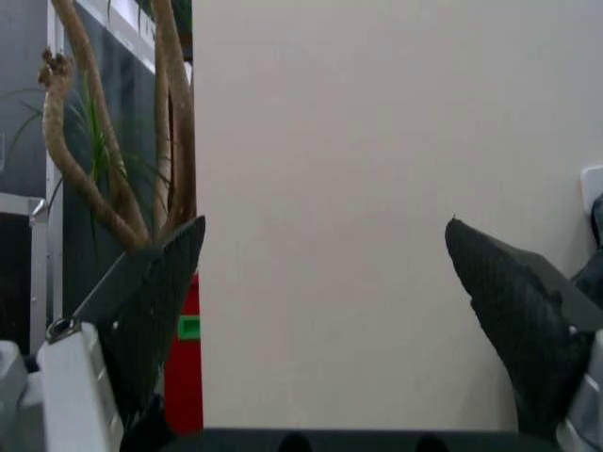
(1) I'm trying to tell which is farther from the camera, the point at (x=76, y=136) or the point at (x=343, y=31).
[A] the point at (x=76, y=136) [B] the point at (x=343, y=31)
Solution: A
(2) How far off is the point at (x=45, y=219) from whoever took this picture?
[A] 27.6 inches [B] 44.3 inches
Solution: A
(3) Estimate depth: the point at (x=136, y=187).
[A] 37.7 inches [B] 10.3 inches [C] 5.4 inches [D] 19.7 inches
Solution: A
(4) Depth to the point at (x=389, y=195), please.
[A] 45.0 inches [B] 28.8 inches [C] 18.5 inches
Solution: C
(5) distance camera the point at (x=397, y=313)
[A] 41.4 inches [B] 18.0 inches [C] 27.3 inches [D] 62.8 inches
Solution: B
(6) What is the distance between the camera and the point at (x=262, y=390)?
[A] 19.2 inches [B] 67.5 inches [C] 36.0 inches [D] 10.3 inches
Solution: A
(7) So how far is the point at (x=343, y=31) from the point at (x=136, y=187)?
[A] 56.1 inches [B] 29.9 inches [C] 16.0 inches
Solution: B
